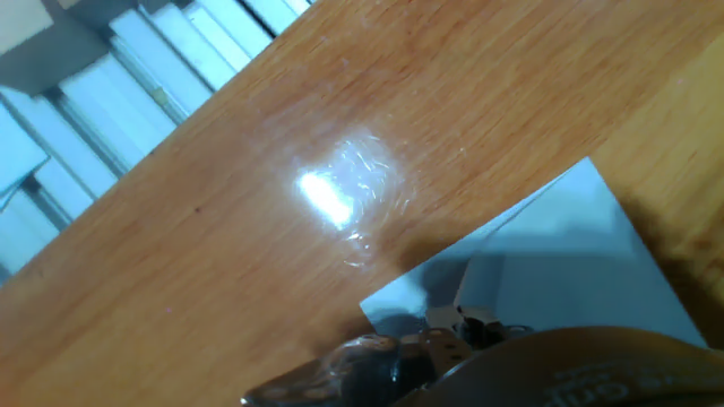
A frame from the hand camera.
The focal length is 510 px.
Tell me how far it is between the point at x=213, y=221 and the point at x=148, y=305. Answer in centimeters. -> 6
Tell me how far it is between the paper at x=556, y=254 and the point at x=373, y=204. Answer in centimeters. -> 11
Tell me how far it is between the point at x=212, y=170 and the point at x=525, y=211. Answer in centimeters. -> 18
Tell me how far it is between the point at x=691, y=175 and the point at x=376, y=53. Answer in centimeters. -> 19
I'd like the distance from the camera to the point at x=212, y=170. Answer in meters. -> 0.30
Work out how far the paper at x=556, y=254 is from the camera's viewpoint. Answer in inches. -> 11
